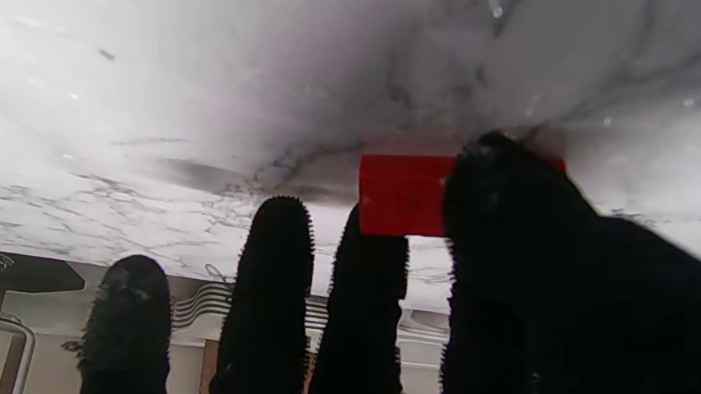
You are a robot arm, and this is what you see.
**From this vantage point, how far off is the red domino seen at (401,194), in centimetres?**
The distance from the camera to the red domino seen at (401,194) is 9.6 centimetres.

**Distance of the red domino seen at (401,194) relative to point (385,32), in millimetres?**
In the real scene, point (385,32) and the red domino seen at (401,194) are separated by 40 millimetres, point to point.

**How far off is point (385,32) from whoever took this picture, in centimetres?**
The estimated depth of point (385,32) from the camera is 6.3 centimetres.

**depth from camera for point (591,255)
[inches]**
Point (591,255) has a depth from the camera of 2.3 inches.

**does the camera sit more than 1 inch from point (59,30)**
yes

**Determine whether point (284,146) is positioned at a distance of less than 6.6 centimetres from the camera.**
no

